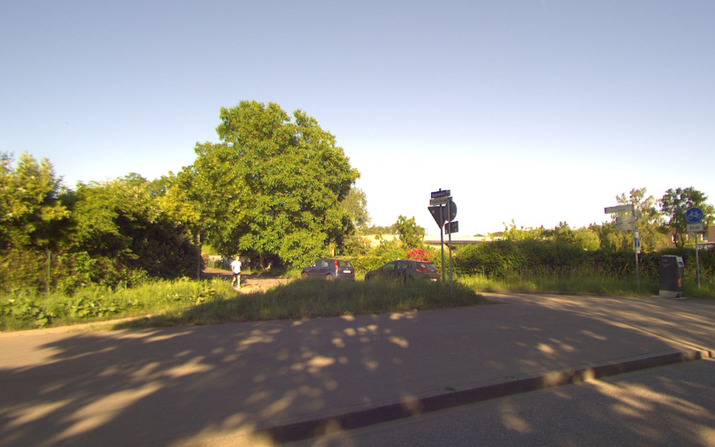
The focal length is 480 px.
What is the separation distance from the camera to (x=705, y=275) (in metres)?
18.9

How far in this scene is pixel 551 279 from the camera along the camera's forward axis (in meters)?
19.9

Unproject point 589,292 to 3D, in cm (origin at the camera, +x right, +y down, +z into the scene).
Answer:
(740, 211, 1501)

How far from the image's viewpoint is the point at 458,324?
8.53 meters

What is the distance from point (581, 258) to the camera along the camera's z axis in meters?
23.0

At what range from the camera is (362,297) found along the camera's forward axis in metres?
11.9

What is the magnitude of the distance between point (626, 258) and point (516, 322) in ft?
53.7

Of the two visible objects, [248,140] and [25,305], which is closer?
[25,305]

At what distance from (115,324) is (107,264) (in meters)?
6.72

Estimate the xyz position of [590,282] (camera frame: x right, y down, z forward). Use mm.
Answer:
(9143, 2201, 18507)

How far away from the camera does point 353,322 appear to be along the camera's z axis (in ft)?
28.4

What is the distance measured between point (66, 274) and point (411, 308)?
9.25 metres

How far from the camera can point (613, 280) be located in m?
18.4

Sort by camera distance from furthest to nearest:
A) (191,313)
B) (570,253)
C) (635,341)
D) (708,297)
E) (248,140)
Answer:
(248,140) → (570,253) → (708,297) → (191,313) → (635,341)

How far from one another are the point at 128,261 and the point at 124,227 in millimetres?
1053

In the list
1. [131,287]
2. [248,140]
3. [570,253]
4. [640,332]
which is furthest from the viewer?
[248,140]

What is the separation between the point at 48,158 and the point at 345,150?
27.5 m

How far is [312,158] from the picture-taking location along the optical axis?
36.8 m

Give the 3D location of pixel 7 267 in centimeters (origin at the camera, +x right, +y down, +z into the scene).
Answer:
(-839, 100, 1150)

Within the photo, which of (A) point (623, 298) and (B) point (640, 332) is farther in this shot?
(A) point (623, 298)

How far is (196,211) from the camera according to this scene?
76.9 feet

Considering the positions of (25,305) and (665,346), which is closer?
(665,346)

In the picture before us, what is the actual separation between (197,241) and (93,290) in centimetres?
945
